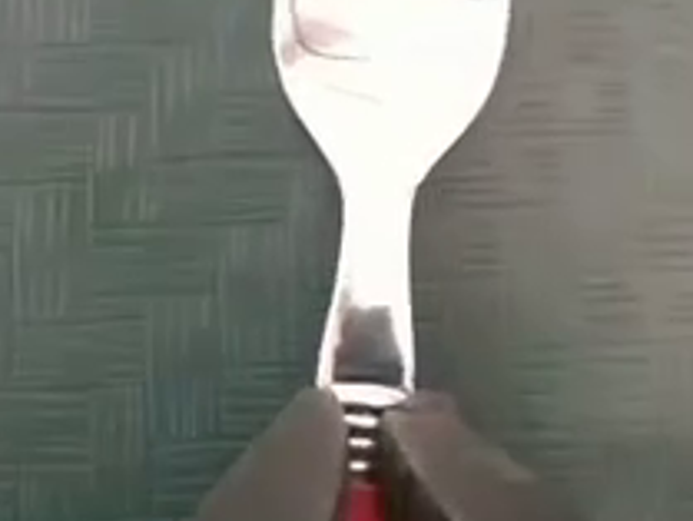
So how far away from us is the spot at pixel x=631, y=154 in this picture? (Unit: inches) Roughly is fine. About 5 in
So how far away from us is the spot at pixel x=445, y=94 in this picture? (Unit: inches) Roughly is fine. About 5 in
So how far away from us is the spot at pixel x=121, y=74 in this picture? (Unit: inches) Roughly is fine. About 5 in
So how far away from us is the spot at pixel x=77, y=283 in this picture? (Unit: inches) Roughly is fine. About 5 in
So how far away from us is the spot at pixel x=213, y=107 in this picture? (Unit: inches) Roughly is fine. About 5 in
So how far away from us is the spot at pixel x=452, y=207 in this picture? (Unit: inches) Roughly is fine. About 5 in
